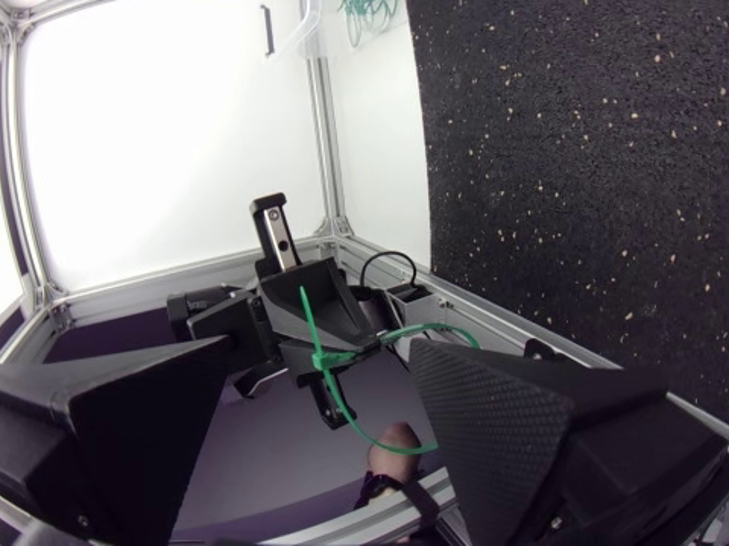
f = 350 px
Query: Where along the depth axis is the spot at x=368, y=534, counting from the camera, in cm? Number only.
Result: 19.0
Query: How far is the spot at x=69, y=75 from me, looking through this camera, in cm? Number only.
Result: 45.5
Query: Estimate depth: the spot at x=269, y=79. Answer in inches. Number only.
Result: 27.1
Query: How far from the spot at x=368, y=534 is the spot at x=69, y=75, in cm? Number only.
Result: 93.8
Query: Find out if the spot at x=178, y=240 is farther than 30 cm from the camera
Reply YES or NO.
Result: YES
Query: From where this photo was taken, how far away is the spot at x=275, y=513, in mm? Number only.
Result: 1074
